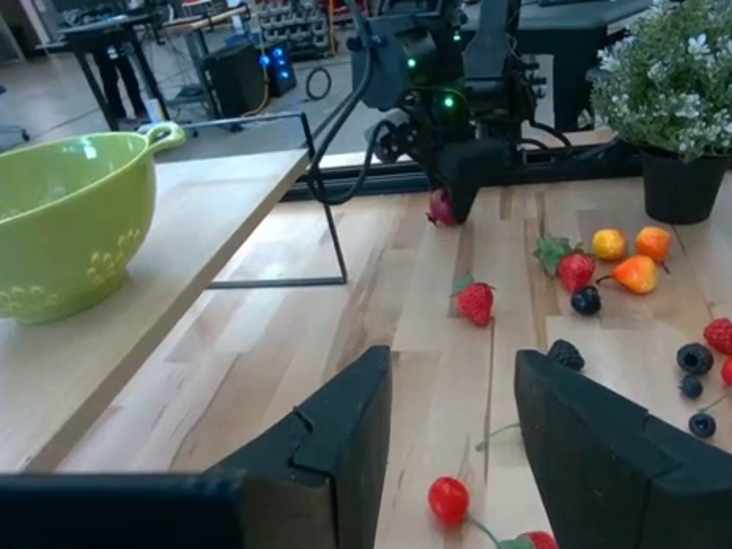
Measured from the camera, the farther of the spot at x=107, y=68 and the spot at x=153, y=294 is the spot at x=107, y=68.
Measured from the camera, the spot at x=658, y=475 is 5.5 cm away.
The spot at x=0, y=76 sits 530.4 cm from the camera.
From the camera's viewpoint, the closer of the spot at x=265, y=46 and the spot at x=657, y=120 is the spot at x=657, y=120.
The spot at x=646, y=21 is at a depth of 43.9 cm.
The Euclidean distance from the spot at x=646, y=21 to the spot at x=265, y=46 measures 473.3 cm.
